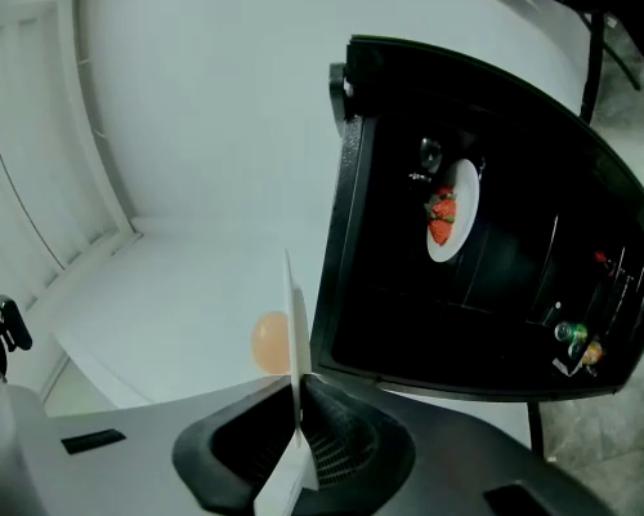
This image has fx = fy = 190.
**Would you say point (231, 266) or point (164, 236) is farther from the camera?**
point (164, 236)

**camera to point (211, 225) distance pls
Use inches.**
42.7

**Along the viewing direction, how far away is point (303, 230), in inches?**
40.5

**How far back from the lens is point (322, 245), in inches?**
41.3

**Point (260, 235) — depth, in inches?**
42.3

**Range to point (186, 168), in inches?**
35.8

